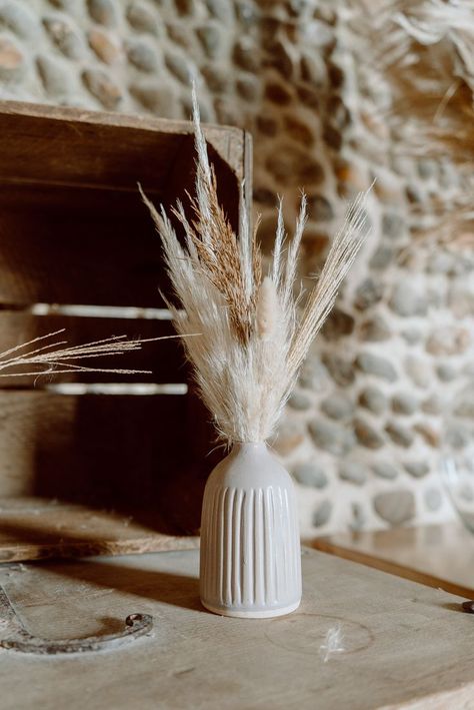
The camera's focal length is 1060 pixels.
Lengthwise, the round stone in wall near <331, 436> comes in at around 2.3 inches.
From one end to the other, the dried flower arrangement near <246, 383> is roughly 16.0 inches.
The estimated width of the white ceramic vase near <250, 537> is 2.9 inches.
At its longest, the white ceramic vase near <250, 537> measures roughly 5.2 inches.
